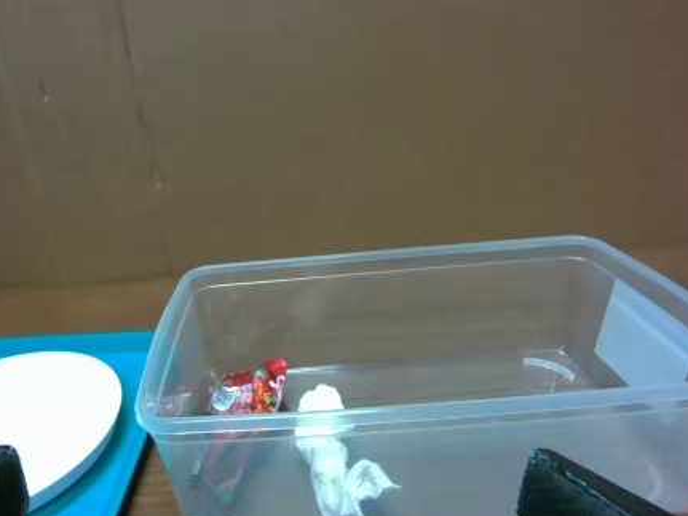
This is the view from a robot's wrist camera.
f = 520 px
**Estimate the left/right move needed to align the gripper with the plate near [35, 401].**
Left 195 millimeters.

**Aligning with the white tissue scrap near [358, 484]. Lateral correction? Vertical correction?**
Right 47 millimeters, down 142 millimeters.

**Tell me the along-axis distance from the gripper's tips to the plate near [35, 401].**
~273 millimeters.

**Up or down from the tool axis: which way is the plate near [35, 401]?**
Down.

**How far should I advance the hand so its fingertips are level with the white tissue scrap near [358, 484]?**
~137 millimeters.

